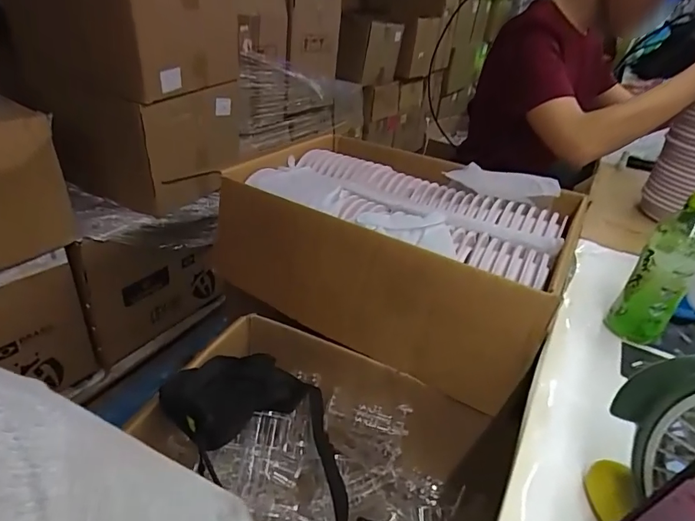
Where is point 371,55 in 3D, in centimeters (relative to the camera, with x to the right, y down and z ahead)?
(10.5, -98.0, 214.7)

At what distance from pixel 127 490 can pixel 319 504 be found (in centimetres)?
52.5

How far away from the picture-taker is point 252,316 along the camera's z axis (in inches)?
30.16

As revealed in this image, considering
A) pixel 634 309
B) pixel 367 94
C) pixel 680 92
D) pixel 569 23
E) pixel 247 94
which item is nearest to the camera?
pixel 634 309

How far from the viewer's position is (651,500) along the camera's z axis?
1.118 feet

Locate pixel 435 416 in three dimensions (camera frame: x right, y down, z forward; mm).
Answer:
(133, 240, 702)

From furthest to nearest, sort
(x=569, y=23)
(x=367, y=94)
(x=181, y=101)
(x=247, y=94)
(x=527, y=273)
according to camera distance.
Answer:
(x=367, y=94) → (x=247, y=94) → (x=181, y=101) → (x=569, y=23) → (x=527, y=273)

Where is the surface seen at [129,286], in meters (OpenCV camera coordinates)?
(-0.636, 0.077, 1.242)

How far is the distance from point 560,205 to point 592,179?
0.375 m

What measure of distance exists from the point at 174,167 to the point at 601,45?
4.707 feet

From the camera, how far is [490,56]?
1.071 metres

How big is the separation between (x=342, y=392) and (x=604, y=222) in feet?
2.185

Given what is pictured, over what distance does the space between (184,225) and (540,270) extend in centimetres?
100.0

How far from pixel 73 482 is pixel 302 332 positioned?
1.897 ft

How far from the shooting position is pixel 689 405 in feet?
1.135

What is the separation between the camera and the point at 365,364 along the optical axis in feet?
2.405

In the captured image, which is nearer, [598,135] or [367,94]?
[598,135]

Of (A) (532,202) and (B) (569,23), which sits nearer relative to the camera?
(A) (532,202)

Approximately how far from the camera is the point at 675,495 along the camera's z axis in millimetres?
327

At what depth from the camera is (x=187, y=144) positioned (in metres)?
1.563

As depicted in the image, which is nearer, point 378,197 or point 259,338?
point 259,338

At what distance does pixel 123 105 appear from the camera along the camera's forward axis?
1.367 meters

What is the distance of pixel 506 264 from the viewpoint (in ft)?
2.426
